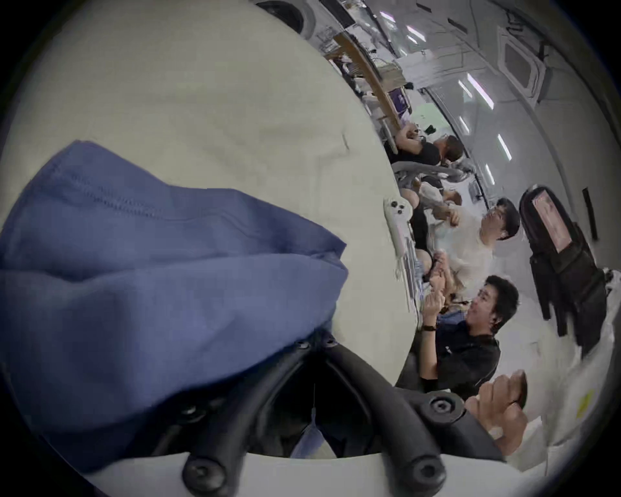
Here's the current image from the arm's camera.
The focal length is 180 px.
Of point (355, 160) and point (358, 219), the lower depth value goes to point (358, 219).
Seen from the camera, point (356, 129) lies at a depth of 38.6 centimetres.
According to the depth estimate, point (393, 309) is 29.5 centimetres from the camera.
